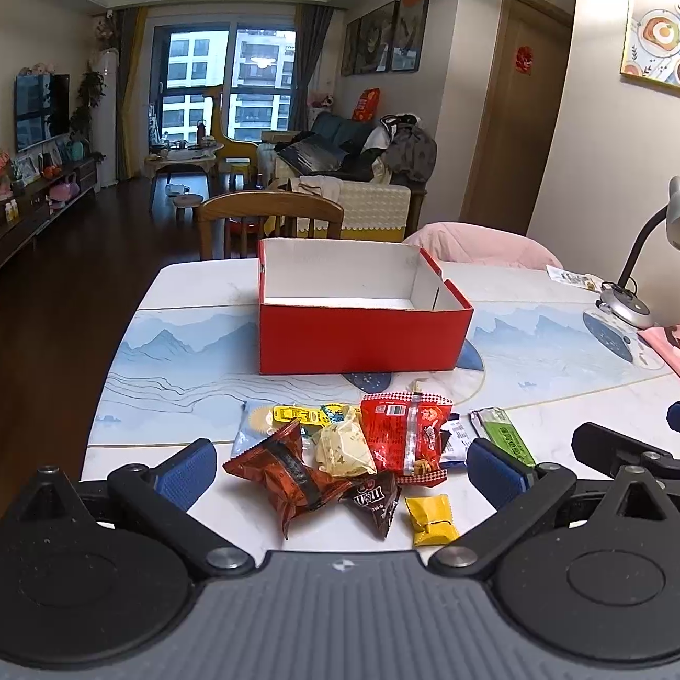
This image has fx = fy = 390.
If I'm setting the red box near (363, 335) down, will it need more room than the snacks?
Yes.
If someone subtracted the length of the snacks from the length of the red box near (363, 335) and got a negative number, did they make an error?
Yes.
